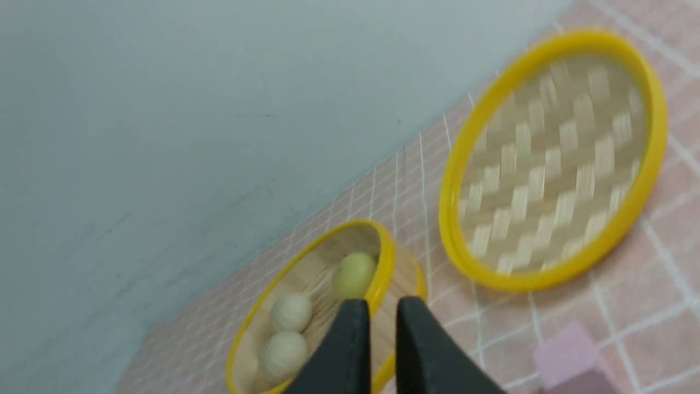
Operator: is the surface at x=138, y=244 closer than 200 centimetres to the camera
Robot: yes
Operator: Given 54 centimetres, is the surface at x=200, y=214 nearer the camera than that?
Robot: no
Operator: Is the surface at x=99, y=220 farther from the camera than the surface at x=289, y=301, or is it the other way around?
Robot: The surface at x=99, y=220 lies farther out.
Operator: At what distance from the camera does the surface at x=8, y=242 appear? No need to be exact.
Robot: 92 centimetres from the camera.
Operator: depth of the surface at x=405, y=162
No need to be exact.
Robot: It's about 78 centimetres away.
